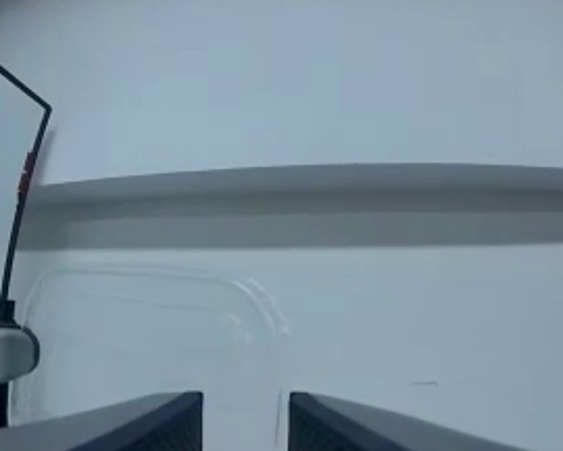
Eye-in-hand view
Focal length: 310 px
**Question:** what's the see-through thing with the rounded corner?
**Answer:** it looks like a clear plastic container or tray.

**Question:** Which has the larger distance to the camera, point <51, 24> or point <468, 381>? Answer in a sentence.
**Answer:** Point <51, 24>, it's more distant.

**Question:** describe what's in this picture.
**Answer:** a gripper's two dark-tipped jaws point at a pale white surface with a clear, rounded-corner plastic item on it, a grey band running across behind, and a thin black bent rod at the left.

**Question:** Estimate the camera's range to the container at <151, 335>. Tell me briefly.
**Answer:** Roughly 757 millimetres from the viewpoint.

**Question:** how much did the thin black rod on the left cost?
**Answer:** can't tell from the photo.

